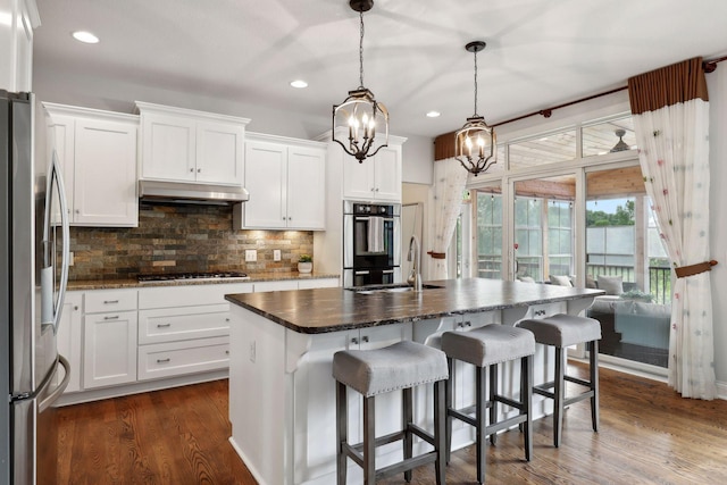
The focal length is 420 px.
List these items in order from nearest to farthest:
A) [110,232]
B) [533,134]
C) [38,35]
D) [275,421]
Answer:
[275,421] → [38,35] → [110,232] → [533,134]

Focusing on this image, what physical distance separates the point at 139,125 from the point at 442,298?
3.01 meters

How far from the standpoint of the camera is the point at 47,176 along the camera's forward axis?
62.9 inches

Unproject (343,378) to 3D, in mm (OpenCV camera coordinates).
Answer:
(-88, 602, 1866)

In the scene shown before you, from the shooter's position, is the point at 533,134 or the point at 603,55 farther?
the point at 533,134

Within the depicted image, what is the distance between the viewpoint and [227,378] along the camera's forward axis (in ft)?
12.8

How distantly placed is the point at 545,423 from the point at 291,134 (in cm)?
377

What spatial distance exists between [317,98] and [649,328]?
12.9 ft

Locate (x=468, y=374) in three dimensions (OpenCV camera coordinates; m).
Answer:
(0.64, 0.81, 2.59)

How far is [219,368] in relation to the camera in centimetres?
378

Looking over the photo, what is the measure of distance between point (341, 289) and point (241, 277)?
4.58 ft

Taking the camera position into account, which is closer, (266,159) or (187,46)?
(187,46)

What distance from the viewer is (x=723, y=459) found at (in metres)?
2.40

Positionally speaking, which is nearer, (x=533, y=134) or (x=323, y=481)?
(x=323, y=481)

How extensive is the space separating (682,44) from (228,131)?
381 centimetres

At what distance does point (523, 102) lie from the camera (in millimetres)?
4508

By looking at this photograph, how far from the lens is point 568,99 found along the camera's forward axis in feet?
14.3

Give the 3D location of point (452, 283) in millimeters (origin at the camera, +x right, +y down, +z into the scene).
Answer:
(721, 331, 3414)

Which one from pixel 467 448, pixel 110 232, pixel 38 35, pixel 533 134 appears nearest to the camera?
pixel 467 448

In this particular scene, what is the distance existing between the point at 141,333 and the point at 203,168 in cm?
155

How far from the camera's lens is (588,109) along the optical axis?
4270 mm

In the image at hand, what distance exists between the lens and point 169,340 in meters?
3.56

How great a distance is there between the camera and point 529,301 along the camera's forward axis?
244cm
